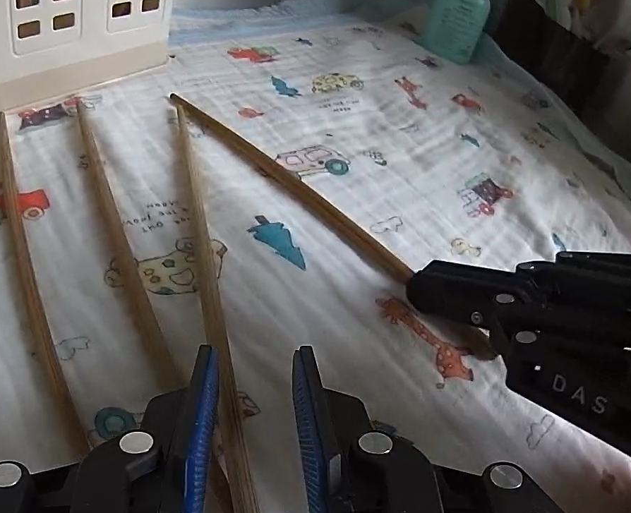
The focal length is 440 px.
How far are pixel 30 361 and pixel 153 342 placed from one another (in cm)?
4.6

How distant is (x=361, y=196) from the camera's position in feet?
0.770

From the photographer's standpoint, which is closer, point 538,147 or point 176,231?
point 176,231

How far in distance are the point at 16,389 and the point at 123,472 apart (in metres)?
0.086

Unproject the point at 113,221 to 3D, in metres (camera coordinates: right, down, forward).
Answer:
(-0.085, -0.015, 0.169)

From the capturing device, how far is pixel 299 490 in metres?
0.125

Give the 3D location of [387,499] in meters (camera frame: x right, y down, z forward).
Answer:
(0.013, 0.040, 0.064)

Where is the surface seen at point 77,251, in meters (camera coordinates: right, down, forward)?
(-0.097, -0.002, 0.159)

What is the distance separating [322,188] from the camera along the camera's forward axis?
23.0 cm

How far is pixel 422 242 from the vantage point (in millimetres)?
223

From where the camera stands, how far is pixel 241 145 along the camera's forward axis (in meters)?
0.232

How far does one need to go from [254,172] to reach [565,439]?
0.670ft

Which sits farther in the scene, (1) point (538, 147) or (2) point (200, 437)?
(1) point (538, 147)

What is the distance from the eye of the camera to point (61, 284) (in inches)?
5.78

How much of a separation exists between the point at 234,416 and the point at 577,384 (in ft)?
0.349

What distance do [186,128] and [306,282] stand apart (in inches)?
4.62

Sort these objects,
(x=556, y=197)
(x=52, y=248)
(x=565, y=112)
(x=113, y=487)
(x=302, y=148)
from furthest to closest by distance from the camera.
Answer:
(x=565, y=112), (x=556, y=197), (x=302, y=148), (x=52, y=248), (x=113, y=487)

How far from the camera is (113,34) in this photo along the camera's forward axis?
22.7 cm

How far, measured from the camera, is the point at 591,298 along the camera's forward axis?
15.1 centimetres

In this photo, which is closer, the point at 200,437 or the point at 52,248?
the point at 200,437

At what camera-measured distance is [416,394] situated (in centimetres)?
16.1

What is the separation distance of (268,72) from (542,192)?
9.06 inches

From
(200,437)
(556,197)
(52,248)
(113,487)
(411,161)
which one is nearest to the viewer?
(113,487)
